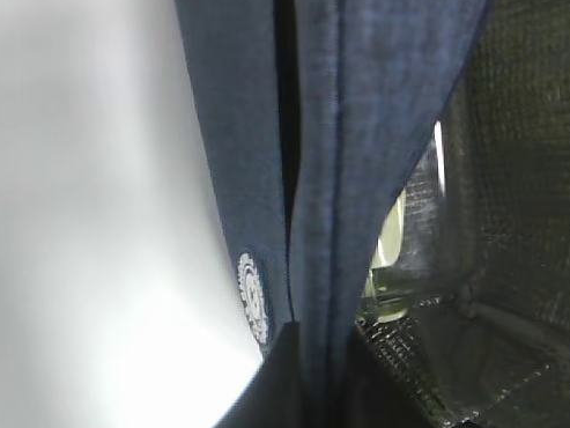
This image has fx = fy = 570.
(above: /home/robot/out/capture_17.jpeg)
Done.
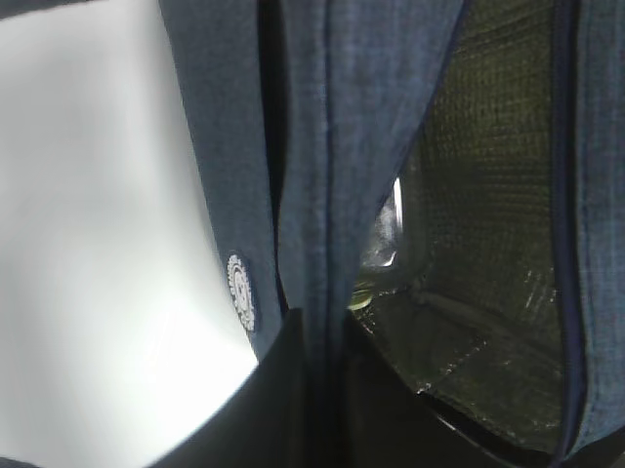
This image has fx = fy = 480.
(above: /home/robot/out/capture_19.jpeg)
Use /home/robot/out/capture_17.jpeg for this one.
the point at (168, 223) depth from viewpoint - 24.7 cm
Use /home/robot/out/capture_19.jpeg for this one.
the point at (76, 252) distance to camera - 22.1 cm
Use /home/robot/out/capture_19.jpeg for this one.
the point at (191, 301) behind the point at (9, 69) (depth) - 5.3 cm
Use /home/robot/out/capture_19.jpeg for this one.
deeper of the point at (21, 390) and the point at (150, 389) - The point at (150, 389)
